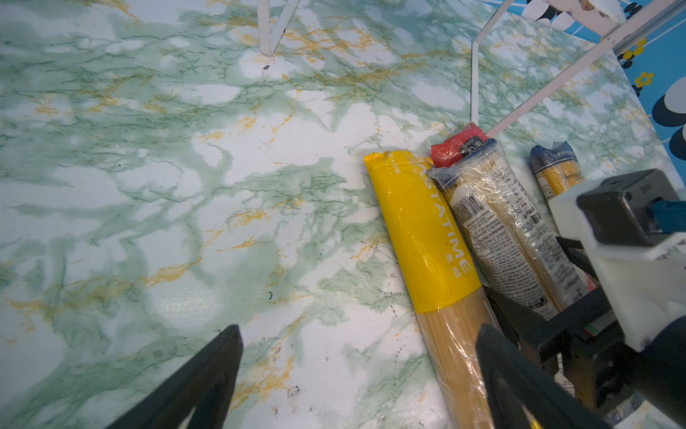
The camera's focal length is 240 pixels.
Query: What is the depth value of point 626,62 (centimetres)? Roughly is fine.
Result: 60
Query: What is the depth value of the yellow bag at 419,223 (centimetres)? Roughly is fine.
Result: 23
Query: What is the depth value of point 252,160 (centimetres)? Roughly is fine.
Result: 23
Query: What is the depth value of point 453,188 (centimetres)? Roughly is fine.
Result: 23
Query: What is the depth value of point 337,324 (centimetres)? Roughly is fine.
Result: 21
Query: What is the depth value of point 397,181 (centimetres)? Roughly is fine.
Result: 24
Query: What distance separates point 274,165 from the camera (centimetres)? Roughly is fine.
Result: 24
